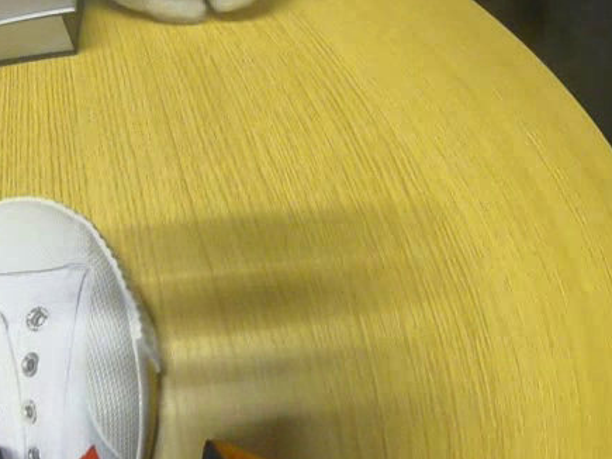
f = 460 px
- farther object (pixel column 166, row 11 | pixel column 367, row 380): Pixel column 166, row 11
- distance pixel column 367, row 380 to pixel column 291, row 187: 0.110 m
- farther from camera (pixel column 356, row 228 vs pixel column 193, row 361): Pixel column 356, row 228
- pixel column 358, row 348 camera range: 0.202 m
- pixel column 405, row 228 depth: 0.236 m
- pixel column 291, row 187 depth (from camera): 0.232 m
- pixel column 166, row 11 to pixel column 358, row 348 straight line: 0.263 m
